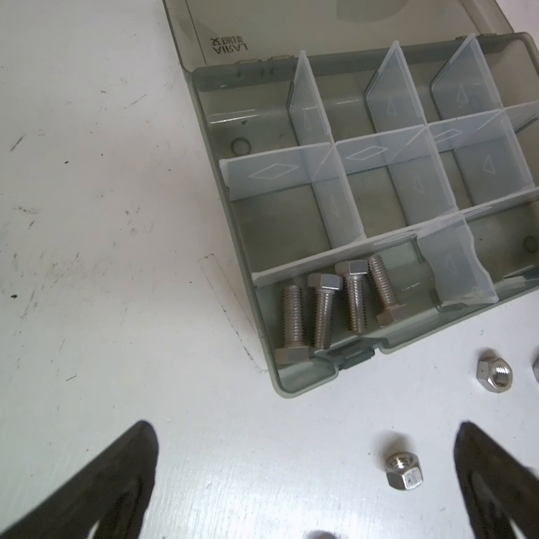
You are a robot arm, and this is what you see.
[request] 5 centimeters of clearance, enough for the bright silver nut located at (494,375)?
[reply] Yes
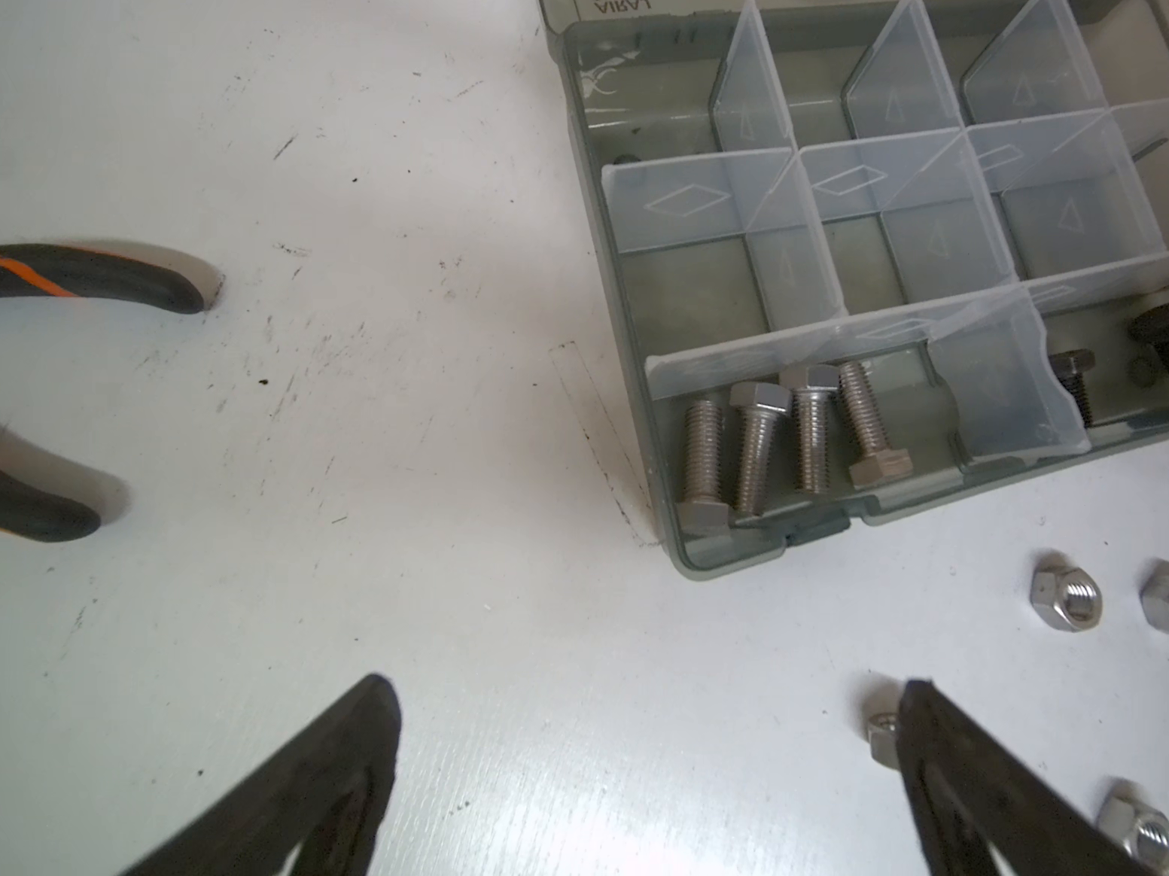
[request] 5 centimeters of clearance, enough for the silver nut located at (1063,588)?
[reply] Yes
